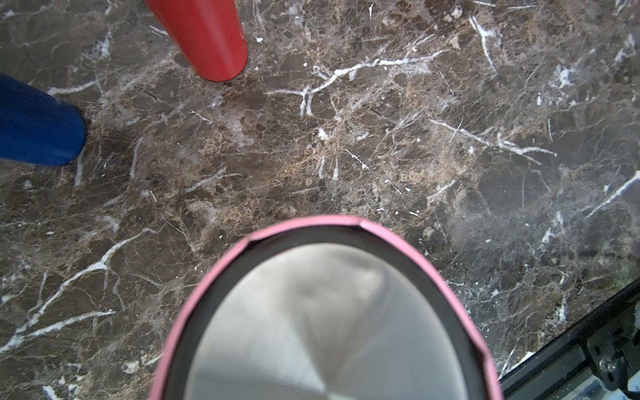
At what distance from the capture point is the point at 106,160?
0.765 feet

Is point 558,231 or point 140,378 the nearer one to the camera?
point 140,378

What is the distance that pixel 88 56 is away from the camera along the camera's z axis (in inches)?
9.22

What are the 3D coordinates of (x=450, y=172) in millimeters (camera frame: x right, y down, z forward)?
(161, -31, 271)

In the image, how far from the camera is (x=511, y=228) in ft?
0.911

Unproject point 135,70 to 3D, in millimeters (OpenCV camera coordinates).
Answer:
(-194, -129, 238)

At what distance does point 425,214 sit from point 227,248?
0.752 feet

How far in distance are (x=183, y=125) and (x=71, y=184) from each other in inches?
4.91

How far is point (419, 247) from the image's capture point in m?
0.265

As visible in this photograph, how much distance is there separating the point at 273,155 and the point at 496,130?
0.276 meters

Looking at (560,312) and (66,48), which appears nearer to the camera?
(66,48)

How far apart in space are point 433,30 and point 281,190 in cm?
26.1

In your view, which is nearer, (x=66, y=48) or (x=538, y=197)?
(x=66, y=48)

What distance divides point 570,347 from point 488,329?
11.4 centimetres

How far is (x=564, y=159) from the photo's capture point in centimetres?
28.8

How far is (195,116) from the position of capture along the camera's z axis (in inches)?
9.58

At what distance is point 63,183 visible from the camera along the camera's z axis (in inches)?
9.00

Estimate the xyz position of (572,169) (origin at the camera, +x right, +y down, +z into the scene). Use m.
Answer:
(0.329, -0.036, 0.288)

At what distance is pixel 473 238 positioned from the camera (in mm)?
272

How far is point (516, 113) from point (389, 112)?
0.167 m

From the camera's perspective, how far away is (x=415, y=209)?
265 mm
